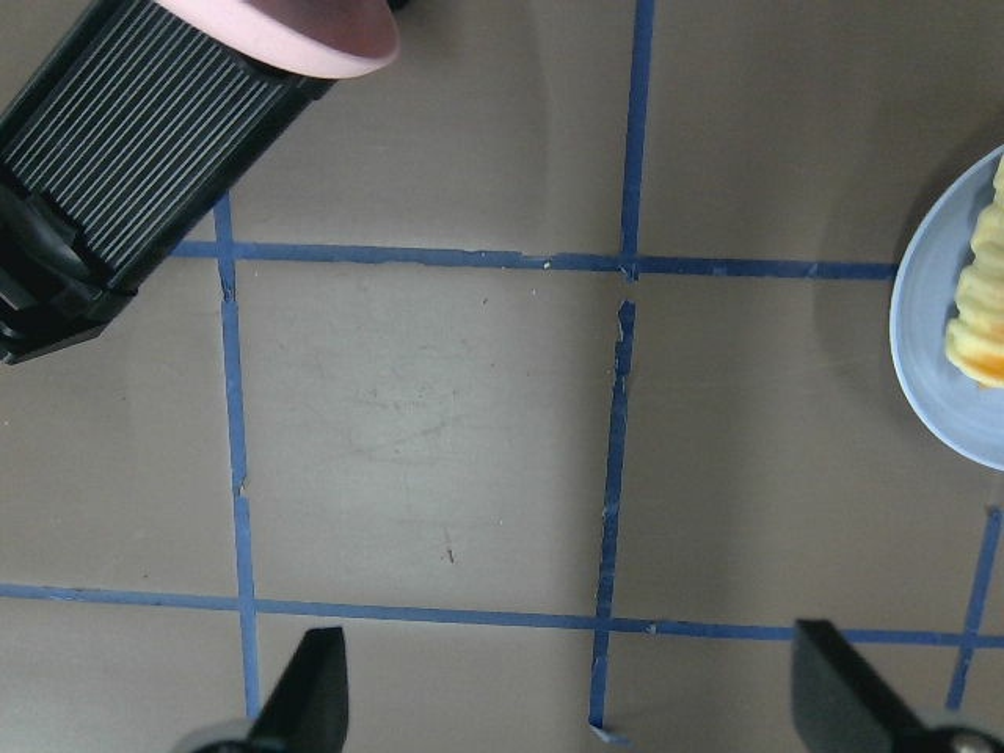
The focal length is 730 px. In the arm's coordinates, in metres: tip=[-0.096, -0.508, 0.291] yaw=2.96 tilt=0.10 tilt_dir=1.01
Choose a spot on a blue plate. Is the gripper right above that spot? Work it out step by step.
Blue plate: pixel (963, 414)
Spot straight below the gripper: (546, 377)
Offset right in the picture ≈ 0.248 m
Offset up in the picture ≈ -0.026 m
Picture right, in the arm's axes = (cos(yaw), sin(yaw)) = (cos(2.96), sin(2.96)) = (-0.984, 0.181)
Picture up, in the arm's axes = (-sin(yaw), cos(yaw)) = (-0.181, -0.984)
Move = offset right × picture right + offset up × picture up = 0.248 × (-0.984, 0.181) + (-0.026) × (-0.181, -0.984) = (-0.239, 0.070) m
Target = tip + move = (-0.096, -0.508) + (-0.239, 0.070) = (-0.335, -0.438) m
Length of the move = √((-0.239)² + 0.070²) = 0.249 m
Lined up (within 0.02 m)? 0.249 ≥ 0.02, so no
